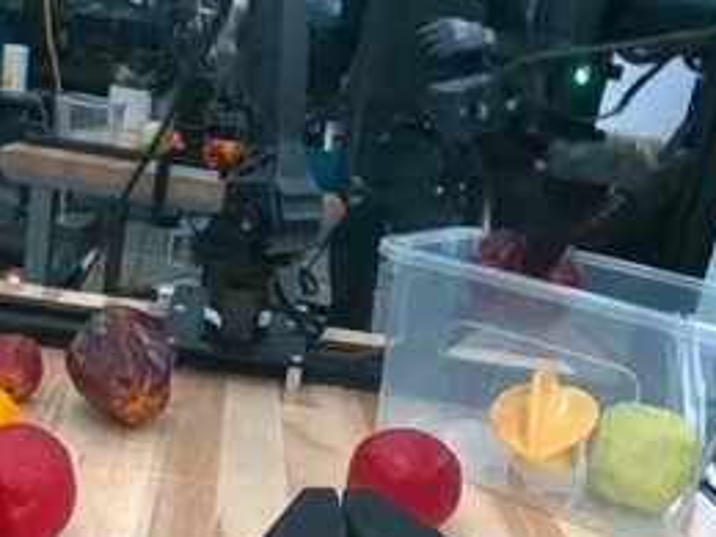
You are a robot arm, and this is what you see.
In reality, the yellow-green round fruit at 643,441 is 6.3 cm wide.
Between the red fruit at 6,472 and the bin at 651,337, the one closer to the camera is the red fruit.
